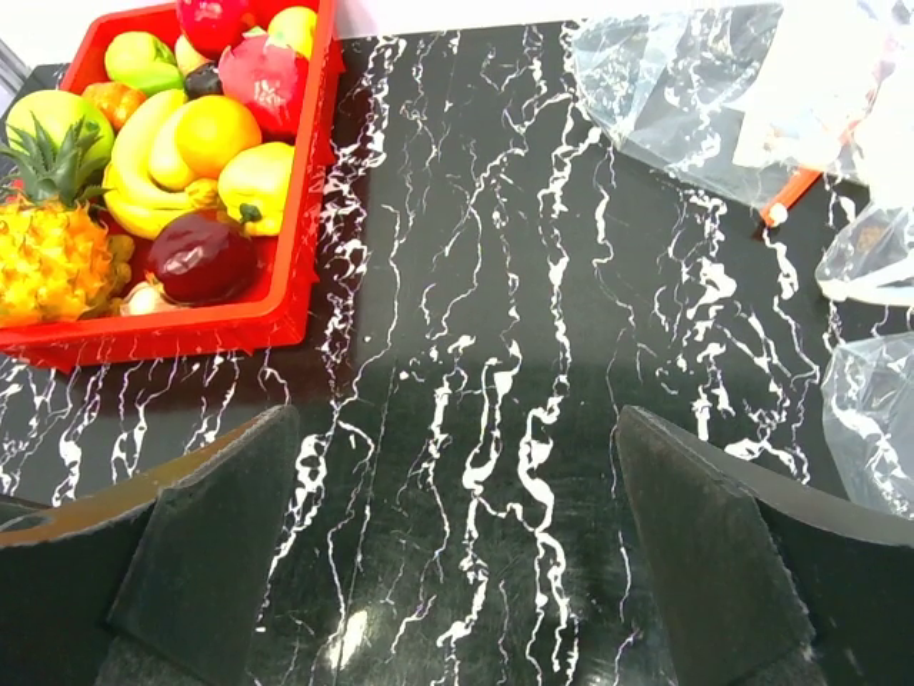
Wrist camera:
Operator: After a 96 mm push forward along its pointing axis, is the end effector still shy of the pineapple at pixel [64, 270]?
Robot: Yep.
Operator: How much approach distance remains between the fingertips and the yellow pepper at pixel [254, 177] in mm?
Robot: 340
Operator: Does the yellow pepper at pixel [254, 177] sit on the left-hand side of the gripper in this picture?
Robot: Yep.
Operator: Which way to the pineapple at pixel [64, 270] from the tool tip, left or right?
Robot: left
